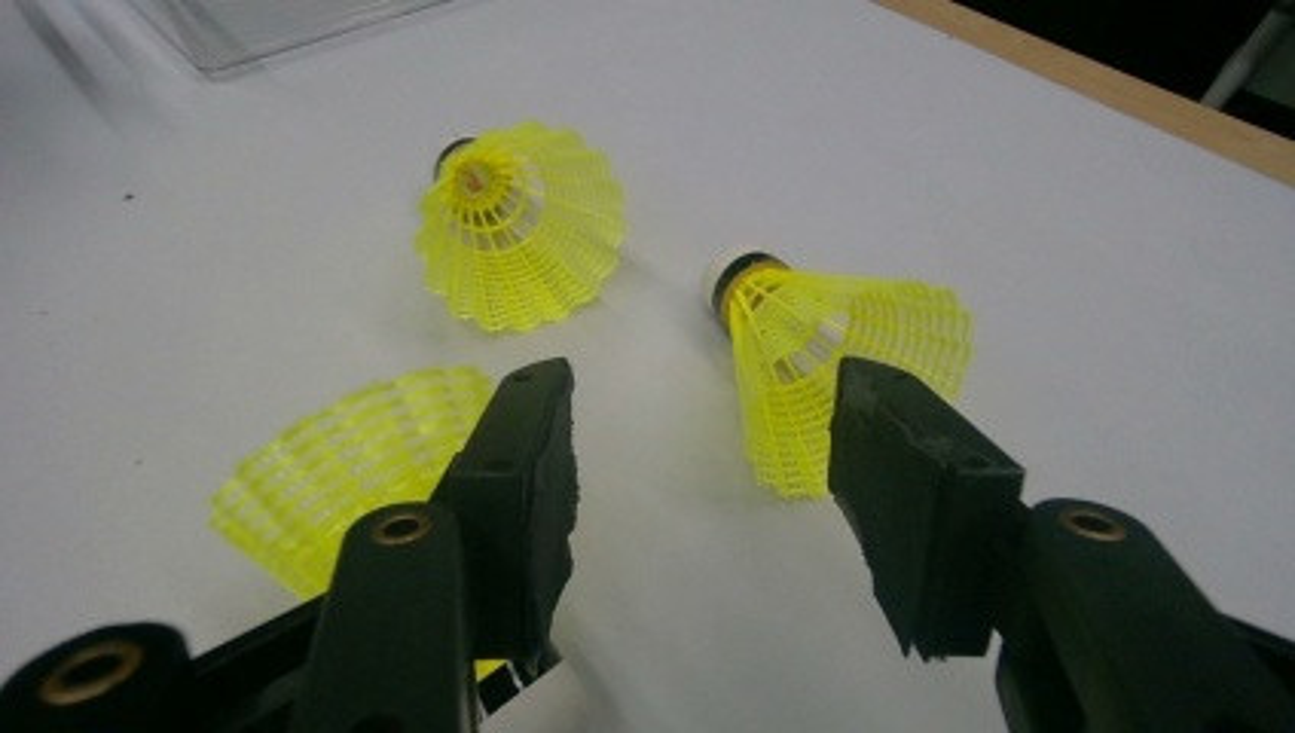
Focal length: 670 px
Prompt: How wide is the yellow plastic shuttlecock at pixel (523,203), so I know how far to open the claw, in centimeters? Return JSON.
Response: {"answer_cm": 6.2}

